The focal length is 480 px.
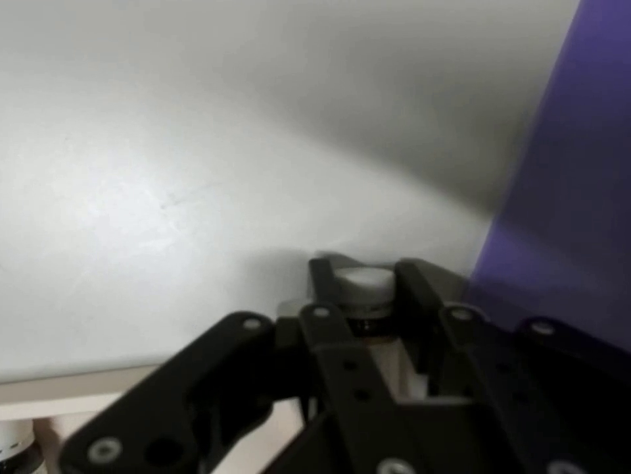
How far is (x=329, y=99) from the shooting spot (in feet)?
0.56

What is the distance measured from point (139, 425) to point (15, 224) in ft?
0.42

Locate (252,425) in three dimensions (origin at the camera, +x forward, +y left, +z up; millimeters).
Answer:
(118, 16, -47)

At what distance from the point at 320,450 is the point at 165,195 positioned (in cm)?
11.8

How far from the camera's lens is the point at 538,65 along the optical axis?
171 millimetres

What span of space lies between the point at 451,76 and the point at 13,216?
0.17 m

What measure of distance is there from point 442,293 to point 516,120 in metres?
0.07

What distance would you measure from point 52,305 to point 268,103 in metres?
0.11

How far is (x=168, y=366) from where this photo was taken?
101 mm

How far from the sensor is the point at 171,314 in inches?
7.04

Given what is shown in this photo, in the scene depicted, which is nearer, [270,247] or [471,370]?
[471,370]

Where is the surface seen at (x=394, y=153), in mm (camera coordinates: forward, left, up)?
(173, -27, 30)

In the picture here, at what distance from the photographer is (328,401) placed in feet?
0.29

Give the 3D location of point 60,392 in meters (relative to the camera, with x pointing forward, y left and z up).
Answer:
(0.169, 0.093, -0.057)

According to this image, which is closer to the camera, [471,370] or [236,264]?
[471,370]

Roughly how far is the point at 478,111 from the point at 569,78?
3.1 centimetres

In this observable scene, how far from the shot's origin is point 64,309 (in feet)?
0.58

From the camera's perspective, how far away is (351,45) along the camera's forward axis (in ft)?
0.56

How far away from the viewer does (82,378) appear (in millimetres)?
178

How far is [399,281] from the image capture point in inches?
6.31

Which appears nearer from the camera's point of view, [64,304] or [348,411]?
[348,411]
